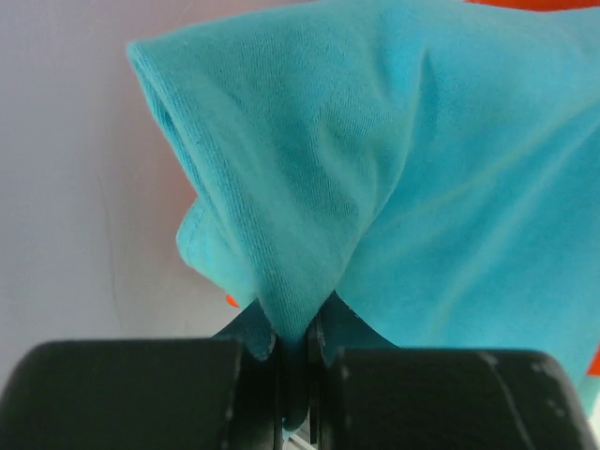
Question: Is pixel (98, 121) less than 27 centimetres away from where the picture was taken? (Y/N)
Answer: Y

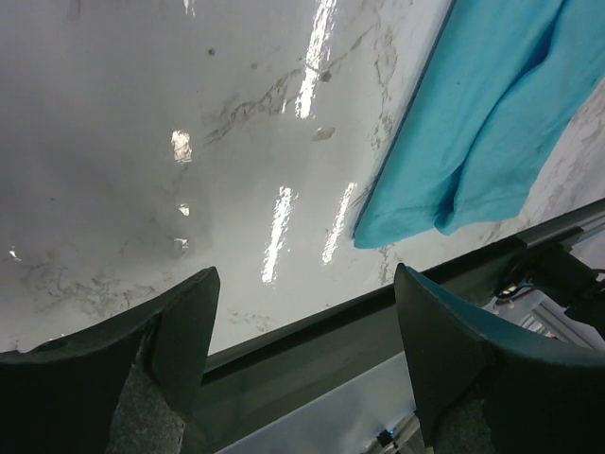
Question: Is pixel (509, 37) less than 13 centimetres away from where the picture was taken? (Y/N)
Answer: N

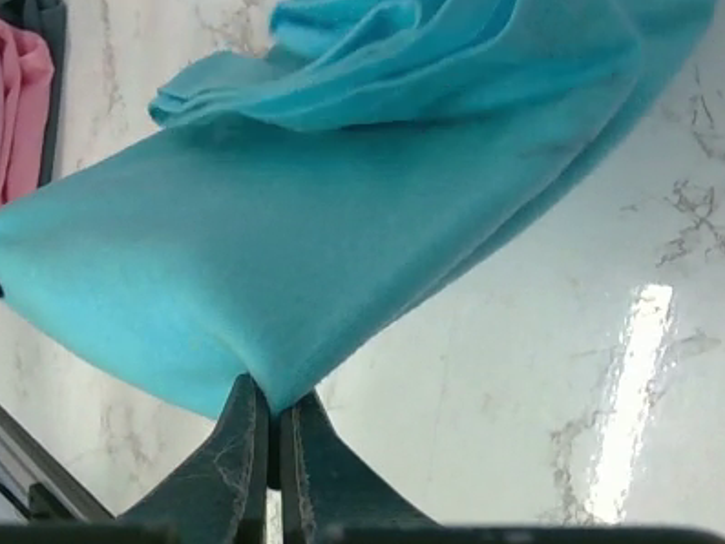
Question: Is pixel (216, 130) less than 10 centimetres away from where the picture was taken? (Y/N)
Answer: N

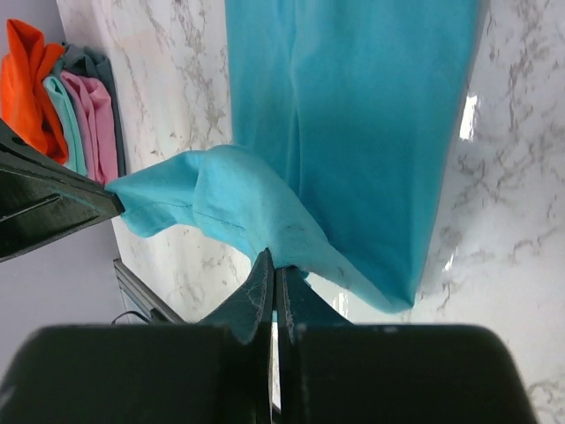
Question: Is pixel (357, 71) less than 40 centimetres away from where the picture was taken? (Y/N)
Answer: Y

